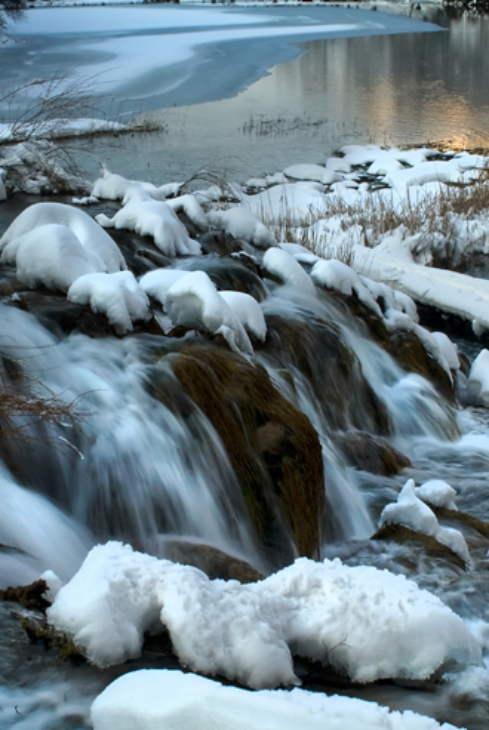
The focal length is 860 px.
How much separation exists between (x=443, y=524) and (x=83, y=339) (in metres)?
2.83

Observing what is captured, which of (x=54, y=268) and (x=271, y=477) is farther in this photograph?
(x=54, y=268)

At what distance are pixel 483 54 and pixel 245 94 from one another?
15521mm

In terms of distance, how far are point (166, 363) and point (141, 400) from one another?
40 centimetres

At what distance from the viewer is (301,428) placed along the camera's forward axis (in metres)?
5.87

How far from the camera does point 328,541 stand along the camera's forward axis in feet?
18.4

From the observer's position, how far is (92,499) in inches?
196

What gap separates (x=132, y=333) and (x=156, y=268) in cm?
176

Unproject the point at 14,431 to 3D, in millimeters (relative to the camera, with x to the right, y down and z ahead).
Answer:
(-1315, 379, 4946)

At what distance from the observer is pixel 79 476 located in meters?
5.06

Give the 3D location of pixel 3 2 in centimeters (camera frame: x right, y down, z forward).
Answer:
(-1202, -1813, 4276)

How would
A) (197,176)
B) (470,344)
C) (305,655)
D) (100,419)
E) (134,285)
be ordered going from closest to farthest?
(305,655) < (100,419) < (134,285) < (470,344) < (197,176)

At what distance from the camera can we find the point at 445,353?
347 inches

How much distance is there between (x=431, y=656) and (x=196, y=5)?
80.9 meters

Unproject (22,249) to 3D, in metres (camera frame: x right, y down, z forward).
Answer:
(-1.84, -0.96, 7.17)

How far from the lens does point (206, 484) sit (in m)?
5.33

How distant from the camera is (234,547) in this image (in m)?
5.16

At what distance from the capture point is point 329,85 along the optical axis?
29812 millimetres

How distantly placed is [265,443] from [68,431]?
1288mm

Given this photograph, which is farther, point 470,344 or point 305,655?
point 470,344

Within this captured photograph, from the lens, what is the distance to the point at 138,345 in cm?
622

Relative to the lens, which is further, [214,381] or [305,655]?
[214,381]

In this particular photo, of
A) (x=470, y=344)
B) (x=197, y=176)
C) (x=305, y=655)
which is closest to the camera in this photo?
(x=305, y=655)
